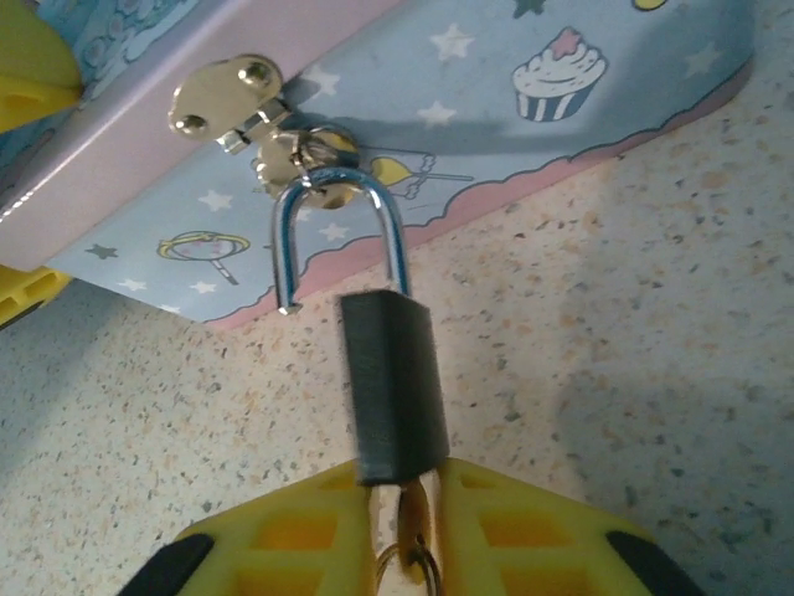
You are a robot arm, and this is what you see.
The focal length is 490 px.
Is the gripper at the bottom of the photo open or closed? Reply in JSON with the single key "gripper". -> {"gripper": "closed"}
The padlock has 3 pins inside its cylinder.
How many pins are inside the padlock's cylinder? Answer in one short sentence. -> The padlock's cylinder has 3 pins.
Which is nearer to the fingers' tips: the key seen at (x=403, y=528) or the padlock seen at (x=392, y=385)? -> The key
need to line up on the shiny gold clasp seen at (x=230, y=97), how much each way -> Left by 3.1 centimetres; up by 6.7 centimetres
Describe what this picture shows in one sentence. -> A yellow gripper is at the base of an unlocked padlock whose shackle hangs from the gold clasp of a pastel box decorated with stars and sweets, on a speckled surface.
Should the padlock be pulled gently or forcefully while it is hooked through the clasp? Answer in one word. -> Gently
